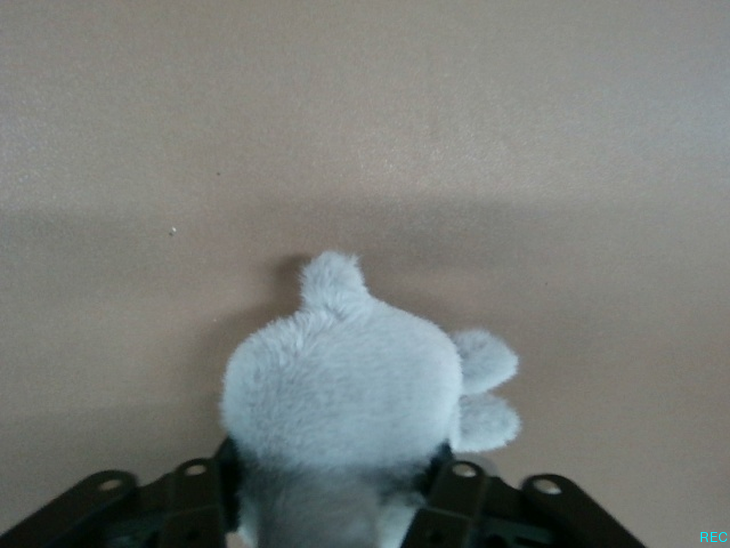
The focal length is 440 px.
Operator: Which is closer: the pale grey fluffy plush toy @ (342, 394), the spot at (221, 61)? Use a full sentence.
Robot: Of the pale grey fluffy plush toy @ (342, 394) and the spot at (221, 61), the shallower in depth is the pale grey fluffy plush toy @ (342, 394).
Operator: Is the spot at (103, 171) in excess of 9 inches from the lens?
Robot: no
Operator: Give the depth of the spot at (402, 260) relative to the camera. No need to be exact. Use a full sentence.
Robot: In camera coordinates, the spot at (402, 260) has a depth of 7 inches.
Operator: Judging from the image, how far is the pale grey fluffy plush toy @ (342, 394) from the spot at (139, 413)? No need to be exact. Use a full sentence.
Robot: The spot at (139, 413) lies at a distance from the pale grey fluffy plush toy @ (342, 394) of about 3 inches.
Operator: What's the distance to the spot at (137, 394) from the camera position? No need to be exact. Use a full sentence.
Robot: The range from the camera to the spot at (137, 394) is 6 inches.
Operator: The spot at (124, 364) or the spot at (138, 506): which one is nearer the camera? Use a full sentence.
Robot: Comparing the spot at (124, 364) and the spot at (138, 506), the smaller distance from the camera belongs to the spot at (138, 506).
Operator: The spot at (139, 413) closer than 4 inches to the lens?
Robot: no
